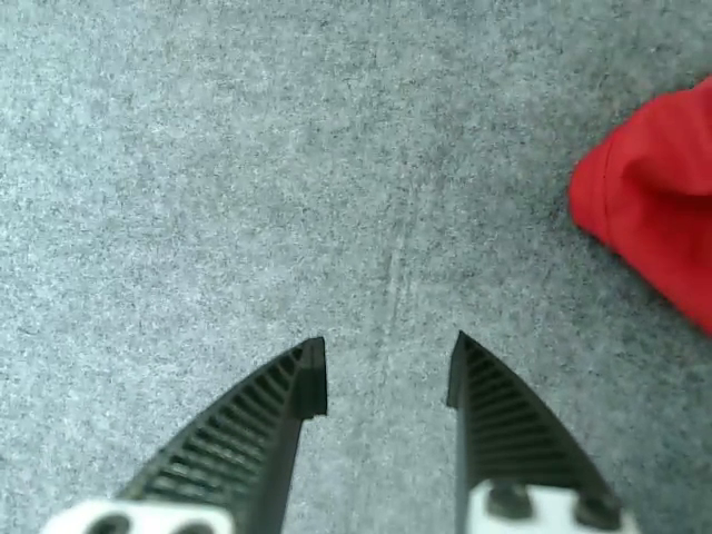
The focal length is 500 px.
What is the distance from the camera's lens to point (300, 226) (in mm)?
277

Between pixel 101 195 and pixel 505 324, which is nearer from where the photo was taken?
pixel 505 324

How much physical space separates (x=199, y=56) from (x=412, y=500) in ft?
0.887

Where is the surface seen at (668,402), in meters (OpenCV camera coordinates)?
(0.155, 0.066, 0.249)

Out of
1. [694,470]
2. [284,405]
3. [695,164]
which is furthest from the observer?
[694,470]

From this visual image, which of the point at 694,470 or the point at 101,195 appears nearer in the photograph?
the point at 694,470

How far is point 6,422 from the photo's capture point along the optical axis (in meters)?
0.304

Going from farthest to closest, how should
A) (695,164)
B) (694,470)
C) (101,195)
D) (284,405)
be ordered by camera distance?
1. (101,195)
2. (694,470)
3. (695,164)
4. (284,405)

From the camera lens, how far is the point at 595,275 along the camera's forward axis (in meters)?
0.254

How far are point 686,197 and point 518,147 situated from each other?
0.258ft

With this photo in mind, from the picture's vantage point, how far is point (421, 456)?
264 mm

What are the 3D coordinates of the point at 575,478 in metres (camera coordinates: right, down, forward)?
(0.036, 0.034, 0.081)

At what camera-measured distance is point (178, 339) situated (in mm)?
288

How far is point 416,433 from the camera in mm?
265

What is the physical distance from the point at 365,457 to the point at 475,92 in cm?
20.2

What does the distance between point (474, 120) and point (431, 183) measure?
0.039 m

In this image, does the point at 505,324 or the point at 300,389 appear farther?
the point at 505,324

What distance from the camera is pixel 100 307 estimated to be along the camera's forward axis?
29.5 cm

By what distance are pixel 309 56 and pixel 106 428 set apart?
243 millimetres

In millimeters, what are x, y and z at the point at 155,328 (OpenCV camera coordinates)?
(-115, 35, 290)

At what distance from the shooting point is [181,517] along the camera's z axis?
0.074 metres

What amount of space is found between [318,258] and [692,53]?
21.4 cm

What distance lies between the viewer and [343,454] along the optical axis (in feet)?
0.894
